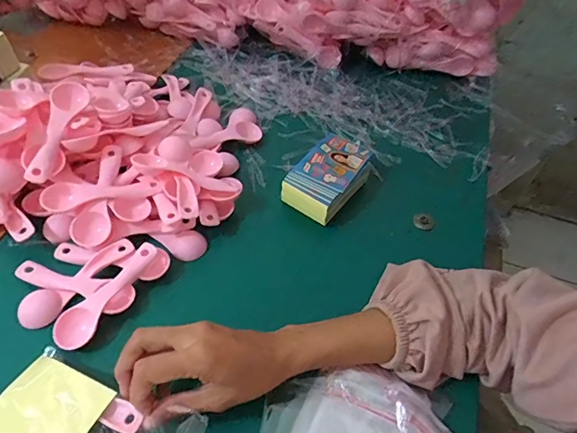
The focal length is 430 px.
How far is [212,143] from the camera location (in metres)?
0.529

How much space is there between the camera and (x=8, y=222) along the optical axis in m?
0.414

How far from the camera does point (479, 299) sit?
1.155ft

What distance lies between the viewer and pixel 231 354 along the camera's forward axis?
1.021 ft

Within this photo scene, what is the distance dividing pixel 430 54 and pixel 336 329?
0.460 metres

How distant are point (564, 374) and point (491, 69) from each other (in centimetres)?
48.0

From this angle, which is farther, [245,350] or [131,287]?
[131,287]

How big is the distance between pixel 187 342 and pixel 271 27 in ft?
1.647

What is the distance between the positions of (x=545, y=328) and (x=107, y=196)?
1.314ft

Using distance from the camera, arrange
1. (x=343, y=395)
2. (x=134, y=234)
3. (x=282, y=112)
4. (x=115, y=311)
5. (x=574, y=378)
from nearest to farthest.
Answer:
1. (x=574, y=378)
2. (x=343, y=395)
3. (x=115, y=311)
4. (x=134, y=234)
5. (x=282, y=112)

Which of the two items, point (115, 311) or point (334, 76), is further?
point (334, 76)

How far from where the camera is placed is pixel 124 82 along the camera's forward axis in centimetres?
54.6

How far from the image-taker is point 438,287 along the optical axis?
35.7 centimetres

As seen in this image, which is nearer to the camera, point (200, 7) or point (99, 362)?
point (99, 362)

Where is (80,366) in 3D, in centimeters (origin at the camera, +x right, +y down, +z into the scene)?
(-17.5, 12.7, 36.3)

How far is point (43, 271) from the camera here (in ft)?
1.335

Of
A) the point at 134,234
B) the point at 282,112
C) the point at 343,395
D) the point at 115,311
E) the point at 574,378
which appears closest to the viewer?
the point at 574,378

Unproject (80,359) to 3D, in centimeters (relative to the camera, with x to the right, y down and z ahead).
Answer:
(-17.6, 12.1, 36.5)

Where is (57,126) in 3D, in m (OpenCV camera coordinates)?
(-0.230, -0.089, 0.428)

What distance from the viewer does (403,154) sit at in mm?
548

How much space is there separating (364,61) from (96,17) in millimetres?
432

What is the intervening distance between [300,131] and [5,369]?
41.6 centimetres

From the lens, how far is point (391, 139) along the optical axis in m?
0.573
